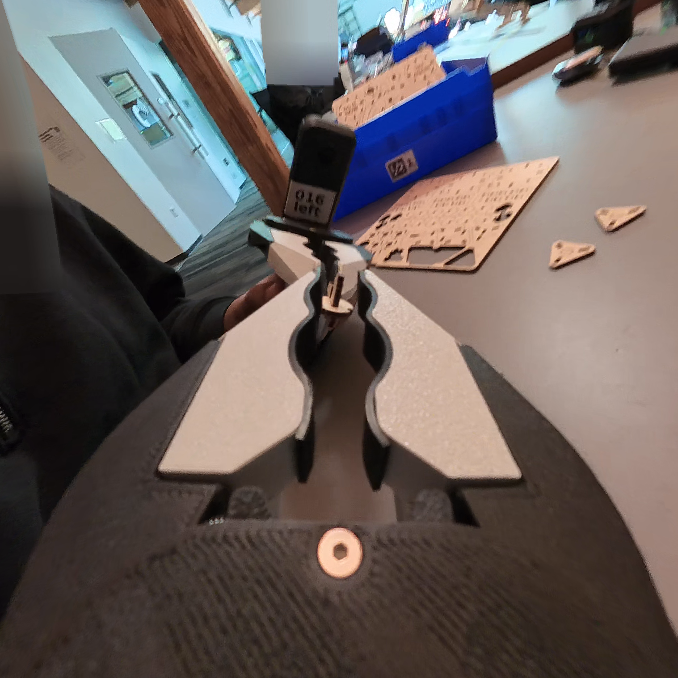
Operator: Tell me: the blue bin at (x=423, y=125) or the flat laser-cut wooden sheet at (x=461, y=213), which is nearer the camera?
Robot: the flat laser-cut wooden sheet
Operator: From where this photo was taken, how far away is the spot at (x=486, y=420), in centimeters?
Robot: about 7.6 cm
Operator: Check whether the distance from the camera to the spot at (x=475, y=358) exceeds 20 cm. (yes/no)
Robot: no
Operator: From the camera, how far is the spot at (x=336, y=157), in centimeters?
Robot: about 27.0 cm
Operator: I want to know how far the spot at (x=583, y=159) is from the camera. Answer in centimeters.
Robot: about 33.0 cm
